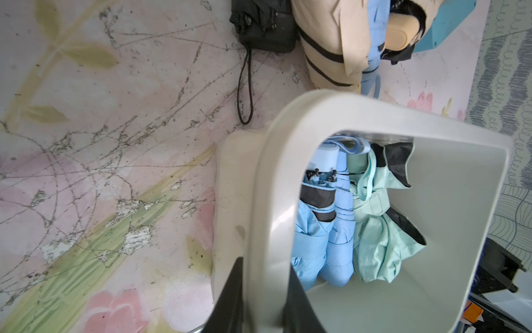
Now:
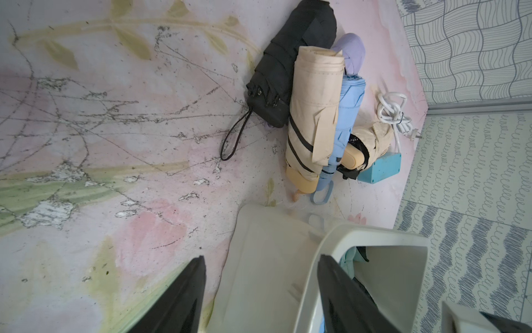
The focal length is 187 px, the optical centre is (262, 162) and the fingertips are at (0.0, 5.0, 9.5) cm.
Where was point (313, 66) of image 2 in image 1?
out of view
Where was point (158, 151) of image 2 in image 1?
[182, 151]
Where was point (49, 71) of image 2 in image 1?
[50, 136]
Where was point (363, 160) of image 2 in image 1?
[418, 27]
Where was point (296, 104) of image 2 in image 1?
[301, 8]
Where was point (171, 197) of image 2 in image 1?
[216, 182]
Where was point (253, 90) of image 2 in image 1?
[241, 23]
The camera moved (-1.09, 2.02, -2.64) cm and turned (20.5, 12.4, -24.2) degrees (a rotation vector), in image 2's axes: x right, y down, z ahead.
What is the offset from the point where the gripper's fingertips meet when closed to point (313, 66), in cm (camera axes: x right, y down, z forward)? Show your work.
Same point in image 1: out of view, so can't triangulate
Depth by eye: about 18.0 cm
Right of the camera: about 4.9 cm
Down from the camera: about -8.7 cm
Offset = (right, down, depth) - fingertips = (4.9, -8.7, 18.0) - (0.0, 5.0, 9.5) = (4.9, -13.7, 8.5) cm
Between the fingers? no
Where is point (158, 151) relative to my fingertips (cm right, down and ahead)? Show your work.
Same point in image 1: (182, 151)
Lens distortion: small
Without the rotation = (182, 151) rotated by (-20.5, -12.4, 24.2) degrees = (127, 174)
Disparity in x = 127 - 158 = -31 px
Pixels from centre = 127 - 262 = -135 px
Depth = (focal length * move right - pixels from centre * move ahead) / disparity = (187 * (-1.09) - (-135) * (-2.64)) / (-31) = (-203.83 - 356.4) / (-31) = -560.23 / (-31) = 18.1 cm
Right of the camera: about -10.1 cm
Down from the camera: about -0.9 cm
Offset = (right, down, depth) - fingertips = (-10.1, -0.9, 18.1) - (0.0, 5.0, 9.5) = (-10.1, -5.9, 8.6) cm
Between the fingers? no
